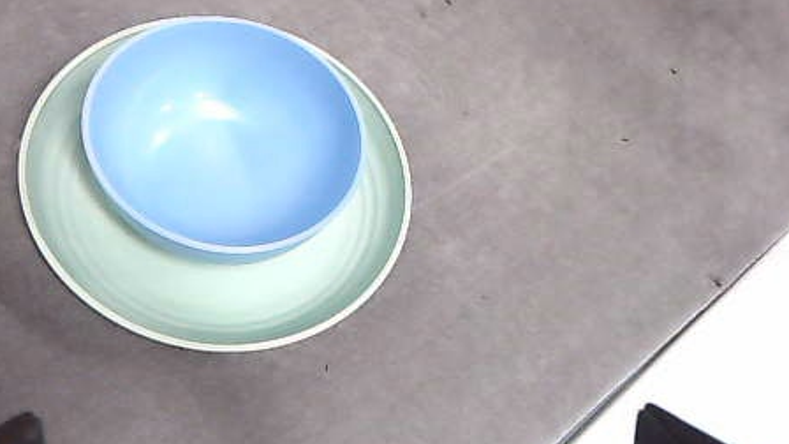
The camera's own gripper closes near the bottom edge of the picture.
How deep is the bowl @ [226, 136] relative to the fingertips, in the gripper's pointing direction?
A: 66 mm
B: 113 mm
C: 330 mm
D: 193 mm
C
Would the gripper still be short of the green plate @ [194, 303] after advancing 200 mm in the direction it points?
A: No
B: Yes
B
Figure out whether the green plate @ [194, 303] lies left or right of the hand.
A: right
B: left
B
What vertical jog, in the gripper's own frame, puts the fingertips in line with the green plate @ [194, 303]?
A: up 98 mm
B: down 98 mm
B
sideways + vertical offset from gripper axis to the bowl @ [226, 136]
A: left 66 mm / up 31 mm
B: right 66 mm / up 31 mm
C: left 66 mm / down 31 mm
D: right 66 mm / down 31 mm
C
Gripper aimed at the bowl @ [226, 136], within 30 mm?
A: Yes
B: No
B
